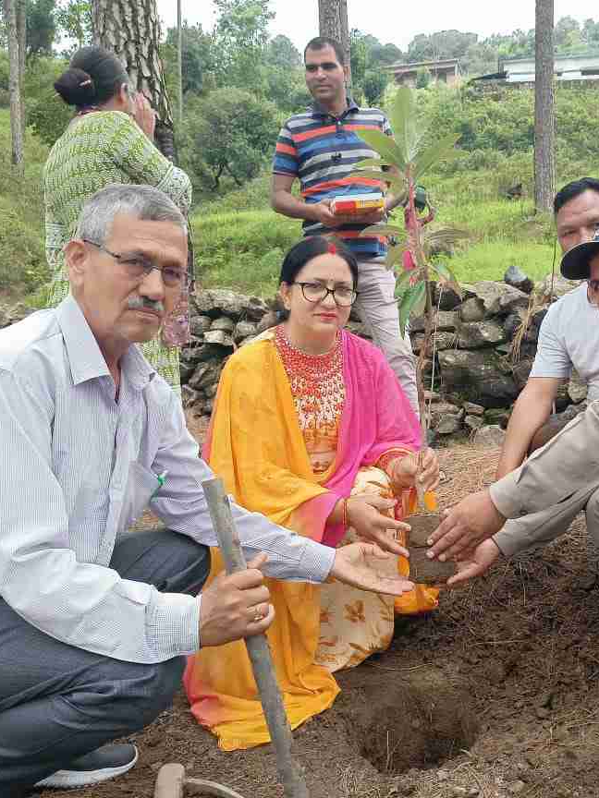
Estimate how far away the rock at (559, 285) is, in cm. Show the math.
Edges: (533, 291), (585, 285)
True span ≈ 38.4 cm
Span in pixels = √((585 - 533)² + (291 - 285)²) = 52 px
Focal length ≈ 800 px
Depth = focal length × true span / span in pixels = 800 × 38.4 / 52 = 590.8 cm
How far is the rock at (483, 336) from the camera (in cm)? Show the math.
Edges: (455, 337), (505, 333)
True span ≈ 36.1 cm
Span in pixels = √((505 - 455)² + (337 - 333)²) = 50 px
Depth = focal length × true span / span in pixels = 800 × 36.1 / 50 = 577.6 cm
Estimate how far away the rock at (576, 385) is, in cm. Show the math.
Edges: (575, 371), (575, 404)
True span ≈ 22.4 cm
Span in pixels = 404 - 371 = 33 px
Depth = focal length × true span / span in pixels = 800 × 22.4 / 33 = 543.0 cm
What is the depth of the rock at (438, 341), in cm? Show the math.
Edges: (410, 342), (456, 339)
True span ≈ 33.7 cm
Span in pixels = √((456 - 410)² + (342 - 339)²) = 46 px
Depth = focal length × true span / span in pixels = 800 × 33.7 / 46 = 586.1 cm
